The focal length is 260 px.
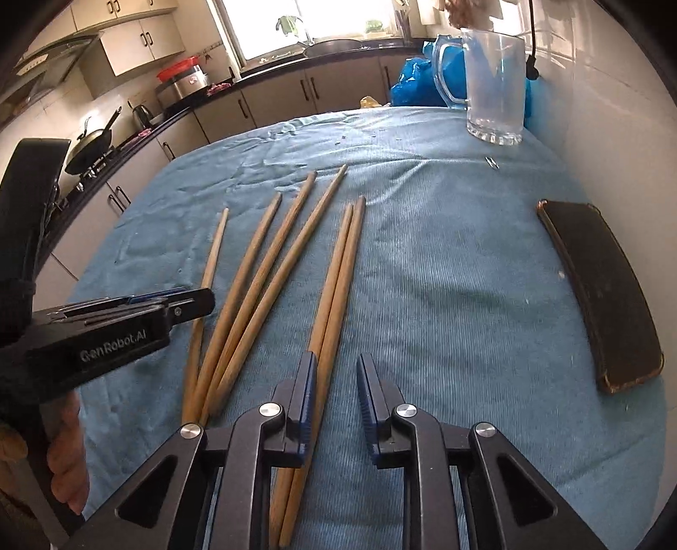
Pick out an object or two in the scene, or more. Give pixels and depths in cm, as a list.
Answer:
- towel [445,296]: 14.4 cm

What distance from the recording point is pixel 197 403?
0.124 m

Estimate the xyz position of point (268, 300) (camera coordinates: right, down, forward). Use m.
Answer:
(-0.045, 0.016, 0.161)

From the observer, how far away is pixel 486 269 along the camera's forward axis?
149mm

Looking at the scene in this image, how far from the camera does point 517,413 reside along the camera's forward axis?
94 millimetres

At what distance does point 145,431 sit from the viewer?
118mm

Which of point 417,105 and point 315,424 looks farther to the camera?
point 417,105

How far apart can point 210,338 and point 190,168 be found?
14.83 inches

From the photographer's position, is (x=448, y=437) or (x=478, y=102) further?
(x=478, y=102)

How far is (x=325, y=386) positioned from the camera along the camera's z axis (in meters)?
0.123

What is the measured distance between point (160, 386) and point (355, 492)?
14.5cm

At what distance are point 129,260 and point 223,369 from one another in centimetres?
24.0

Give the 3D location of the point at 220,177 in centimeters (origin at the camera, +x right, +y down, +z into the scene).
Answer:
(-16.2, -13.7, 31.7)

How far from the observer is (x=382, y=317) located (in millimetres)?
145

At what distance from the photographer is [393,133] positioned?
0.297 metres

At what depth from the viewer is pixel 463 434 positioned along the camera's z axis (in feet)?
0.200

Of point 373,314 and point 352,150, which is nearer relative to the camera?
point 373,314

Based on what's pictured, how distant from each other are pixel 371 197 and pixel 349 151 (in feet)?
0.323
